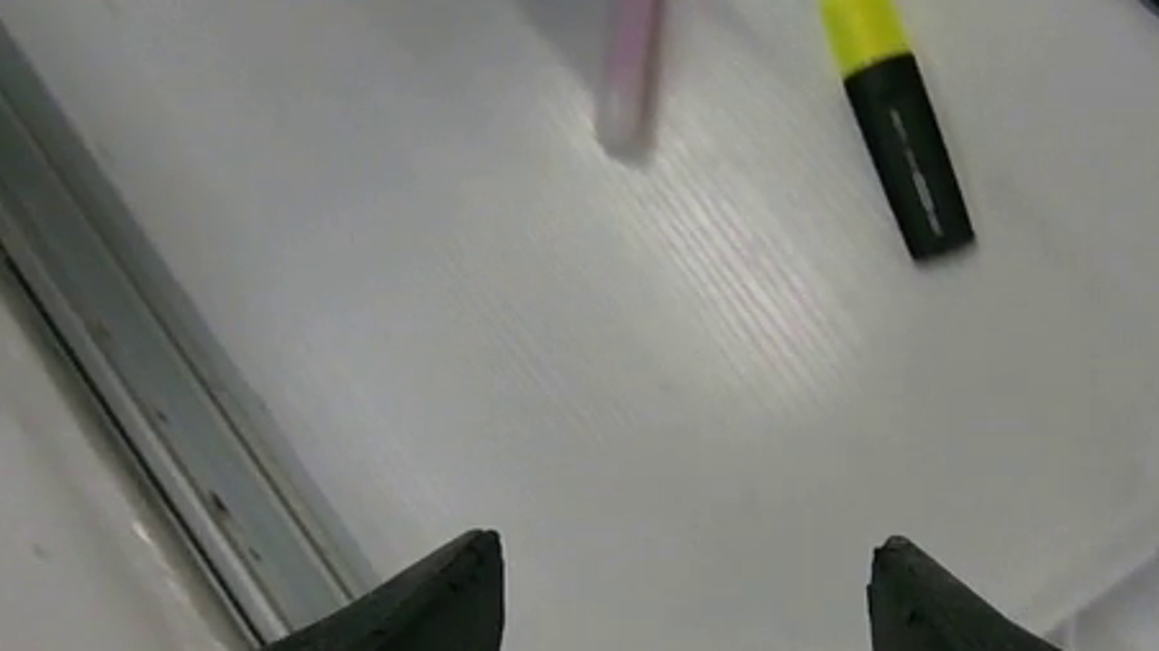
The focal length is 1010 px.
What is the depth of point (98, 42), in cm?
43.8
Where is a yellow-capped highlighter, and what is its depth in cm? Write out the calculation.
Position in the image: (880, 70)
Edge pixels: (861, 131), (931, 106)
Span in the image = √((931 − 861)² + (131 − 106)²) = 74 px
Physical span ≈ 2.6 cm
Depth = focal length × physical span ÷ span in the image = 1010 × 2.6 ÷ 74 = 35.5 cm
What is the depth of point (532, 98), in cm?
40.0
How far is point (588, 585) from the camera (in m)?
0.379
